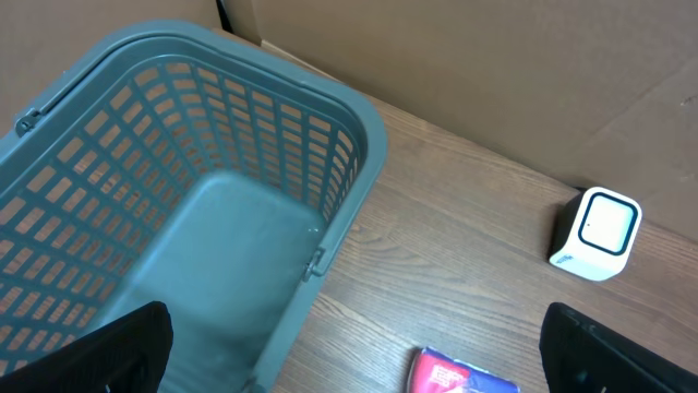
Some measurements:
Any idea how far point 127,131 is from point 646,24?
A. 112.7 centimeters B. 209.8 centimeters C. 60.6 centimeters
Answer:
C
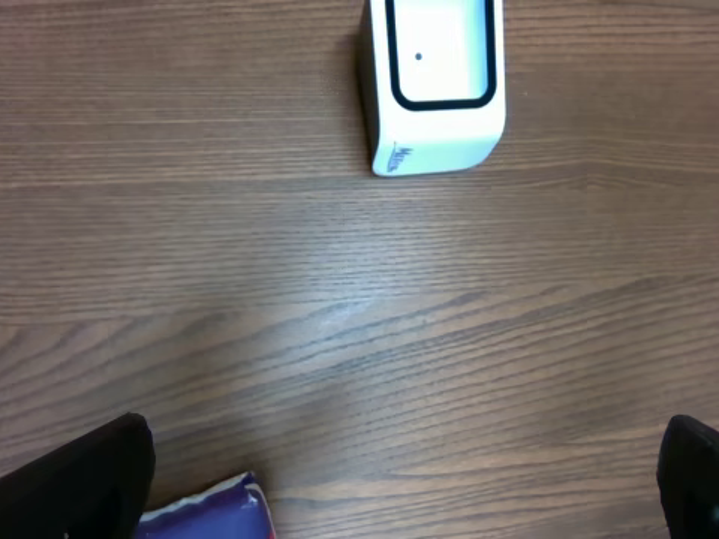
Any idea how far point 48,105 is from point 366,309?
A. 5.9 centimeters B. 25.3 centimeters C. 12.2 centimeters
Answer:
B
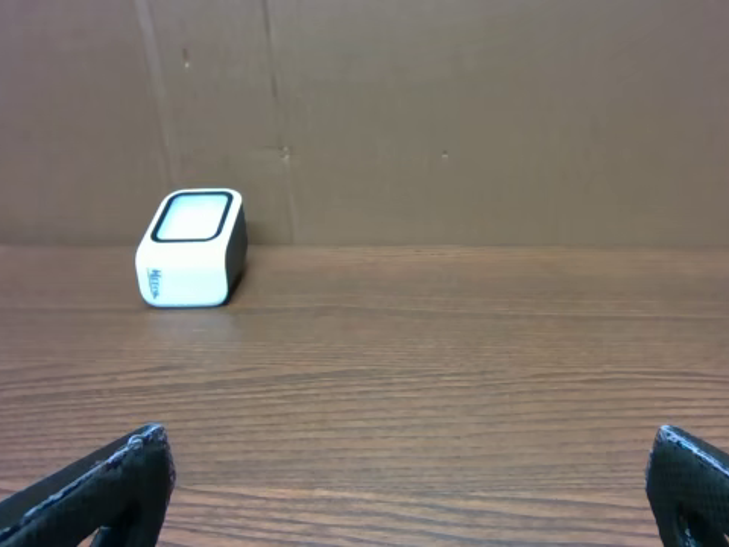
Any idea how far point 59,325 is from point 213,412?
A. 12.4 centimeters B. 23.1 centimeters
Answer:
B
